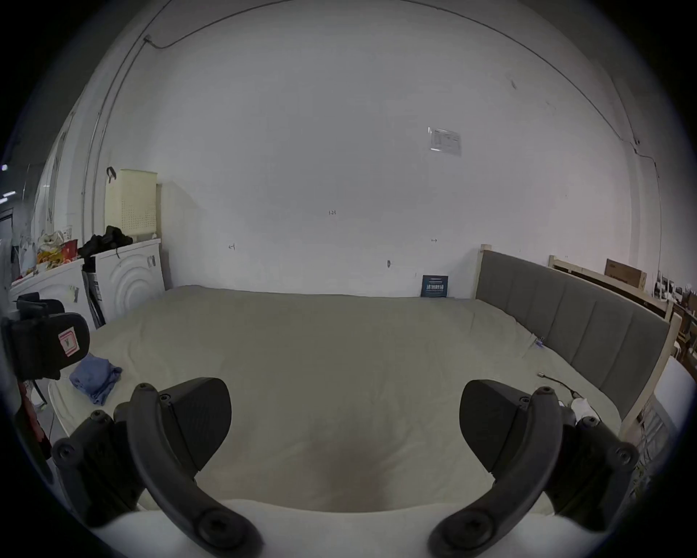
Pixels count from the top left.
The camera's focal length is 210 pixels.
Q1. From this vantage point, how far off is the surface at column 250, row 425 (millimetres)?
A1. 333 mm

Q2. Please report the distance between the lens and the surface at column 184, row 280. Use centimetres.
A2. 122.5 cm

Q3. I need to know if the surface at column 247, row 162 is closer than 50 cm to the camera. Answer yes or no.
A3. no

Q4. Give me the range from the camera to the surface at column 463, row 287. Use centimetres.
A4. 122.5 cm

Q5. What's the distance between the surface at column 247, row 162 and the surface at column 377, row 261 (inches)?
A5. 39.8 in

